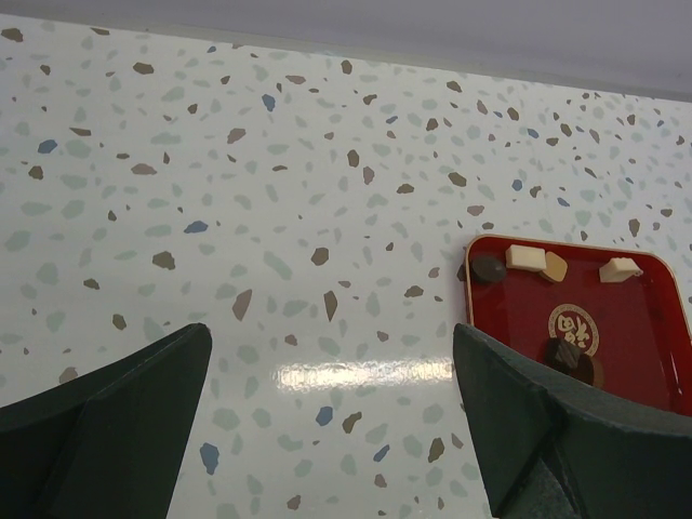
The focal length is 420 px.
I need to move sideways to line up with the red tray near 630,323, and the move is 29.3 cm right.
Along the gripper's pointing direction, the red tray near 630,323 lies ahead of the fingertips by 15.5 cm.
